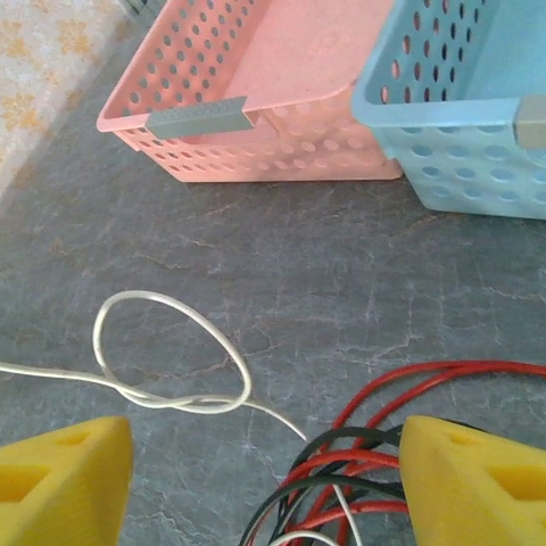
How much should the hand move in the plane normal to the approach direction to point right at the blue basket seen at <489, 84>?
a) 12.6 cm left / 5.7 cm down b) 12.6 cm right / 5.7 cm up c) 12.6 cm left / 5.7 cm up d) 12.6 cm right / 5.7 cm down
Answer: b)
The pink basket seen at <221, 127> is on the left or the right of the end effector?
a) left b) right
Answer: a)
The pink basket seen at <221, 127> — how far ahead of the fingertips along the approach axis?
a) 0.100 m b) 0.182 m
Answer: b)
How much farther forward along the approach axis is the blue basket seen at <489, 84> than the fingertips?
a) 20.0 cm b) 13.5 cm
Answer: a)
